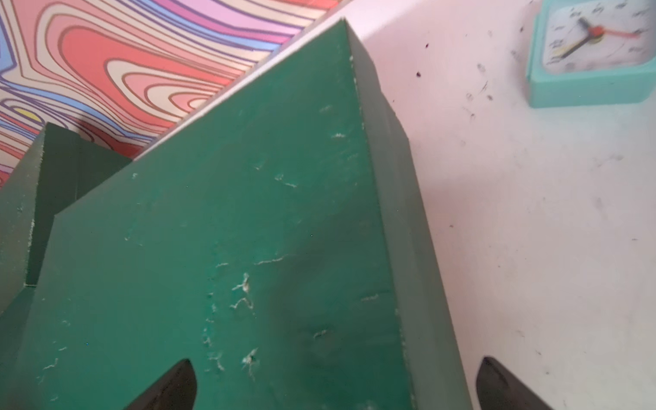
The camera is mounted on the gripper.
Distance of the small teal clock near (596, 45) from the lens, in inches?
6.5 in

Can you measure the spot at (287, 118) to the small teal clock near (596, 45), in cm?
18.4 cm

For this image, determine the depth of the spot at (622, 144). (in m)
0.166 m

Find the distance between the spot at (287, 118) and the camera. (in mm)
153 mm

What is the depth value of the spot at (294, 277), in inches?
4.8 in

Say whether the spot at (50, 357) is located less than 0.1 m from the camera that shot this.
no

